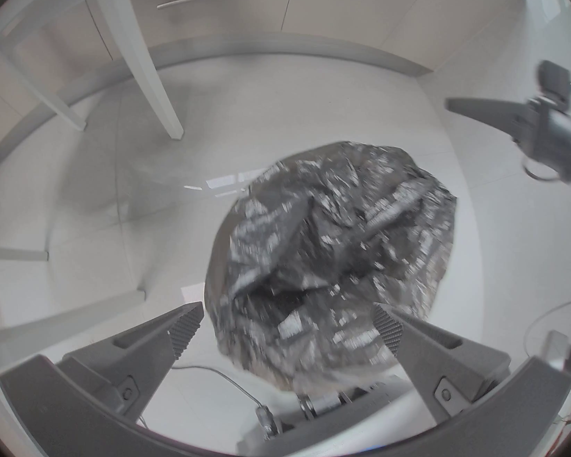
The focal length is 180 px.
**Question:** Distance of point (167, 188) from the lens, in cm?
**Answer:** 33.6 cm

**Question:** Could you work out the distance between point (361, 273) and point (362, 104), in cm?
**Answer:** 57.9 cm

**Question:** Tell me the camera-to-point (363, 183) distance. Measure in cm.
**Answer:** 15.8 cm

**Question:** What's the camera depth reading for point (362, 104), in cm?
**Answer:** 49.1 cm

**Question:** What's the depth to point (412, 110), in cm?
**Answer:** 56.4 cm

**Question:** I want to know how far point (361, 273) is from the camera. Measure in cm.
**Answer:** 19.1 cm

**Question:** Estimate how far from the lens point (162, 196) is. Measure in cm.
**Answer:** 33.3 cm

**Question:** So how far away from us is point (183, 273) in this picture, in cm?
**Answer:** 33.0 cm

